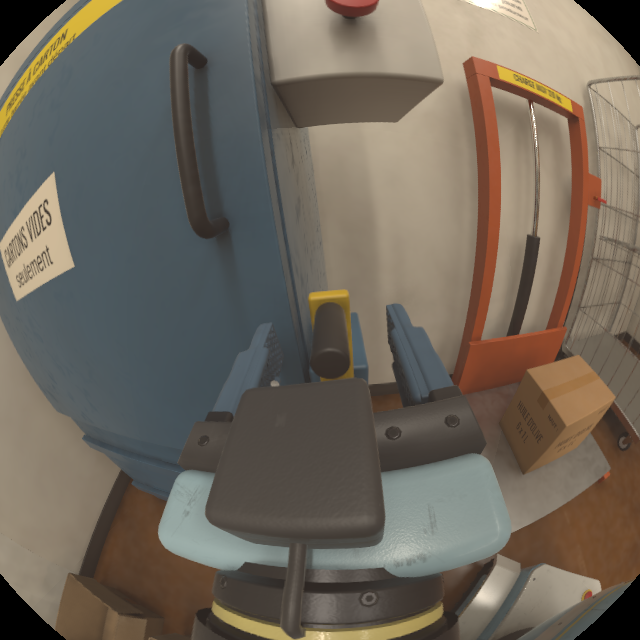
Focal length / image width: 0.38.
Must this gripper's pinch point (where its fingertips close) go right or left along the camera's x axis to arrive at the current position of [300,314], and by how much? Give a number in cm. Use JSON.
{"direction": "left", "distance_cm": 2.6}

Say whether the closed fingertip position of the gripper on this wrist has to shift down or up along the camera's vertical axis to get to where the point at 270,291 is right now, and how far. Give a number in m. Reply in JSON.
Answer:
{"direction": "up", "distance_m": 0.030}

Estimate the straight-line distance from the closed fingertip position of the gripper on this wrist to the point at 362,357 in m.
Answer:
0.087

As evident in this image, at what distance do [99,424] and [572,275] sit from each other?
165.8 centimetres

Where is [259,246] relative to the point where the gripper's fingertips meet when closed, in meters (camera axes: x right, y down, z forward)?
(-0.052, -0.062, 0.013)

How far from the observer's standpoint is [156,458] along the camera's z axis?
44.5 cm

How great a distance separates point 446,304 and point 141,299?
39.41 inches

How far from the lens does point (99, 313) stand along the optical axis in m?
0.206

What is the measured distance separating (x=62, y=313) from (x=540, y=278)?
154.2cm

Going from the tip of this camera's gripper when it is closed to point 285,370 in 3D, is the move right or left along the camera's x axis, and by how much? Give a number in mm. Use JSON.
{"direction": "left", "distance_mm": 40}

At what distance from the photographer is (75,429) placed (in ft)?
1.840

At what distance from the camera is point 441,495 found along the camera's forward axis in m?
0.042

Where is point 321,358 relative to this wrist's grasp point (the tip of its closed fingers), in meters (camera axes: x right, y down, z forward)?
(-0.007, 0.012, -0.030)

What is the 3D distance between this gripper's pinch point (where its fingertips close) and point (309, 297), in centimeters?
3.3

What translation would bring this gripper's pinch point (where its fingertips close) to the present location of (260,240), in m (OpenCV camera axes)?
(-0.051, -0.066, 0.011)

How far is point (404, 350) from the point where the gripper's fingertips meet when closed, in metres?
0.060

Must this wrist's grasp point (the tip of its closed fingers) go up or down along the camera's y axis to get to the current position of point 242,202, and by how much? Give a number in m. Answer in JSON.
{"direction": "up", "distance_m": 0.091}

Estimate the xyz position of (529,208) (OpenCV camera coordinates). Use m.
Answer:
(0.861, -0.458, 0.676)

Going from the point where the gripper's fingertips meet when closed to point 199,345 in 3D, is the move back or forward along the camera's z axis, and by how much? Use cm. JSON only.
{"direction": "forward", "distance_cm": 6.2}

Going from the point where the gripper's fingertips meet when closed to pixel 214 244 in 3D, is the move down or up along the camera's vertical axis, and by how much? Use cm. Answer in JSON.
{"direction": "up", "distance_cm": 6.6}
